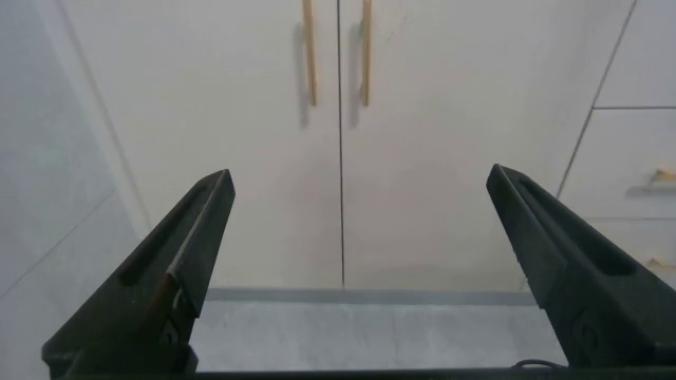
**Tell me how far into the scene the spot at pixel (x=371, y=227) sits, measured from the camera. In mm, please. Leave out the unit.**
707

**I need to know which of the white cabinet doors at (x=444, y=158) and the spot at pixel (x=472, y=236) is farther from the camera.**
spot at pixel (x=472, y=236)

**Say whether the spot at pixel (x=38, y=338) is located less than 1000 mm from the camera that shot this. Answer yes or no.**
Yes.

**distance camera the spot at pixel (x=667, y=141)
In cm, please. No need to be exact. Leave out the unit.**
58

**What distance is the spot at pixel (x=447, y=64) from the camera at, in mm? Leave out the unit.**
514

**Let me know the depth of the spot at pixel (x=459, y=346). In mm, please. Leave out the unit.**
820

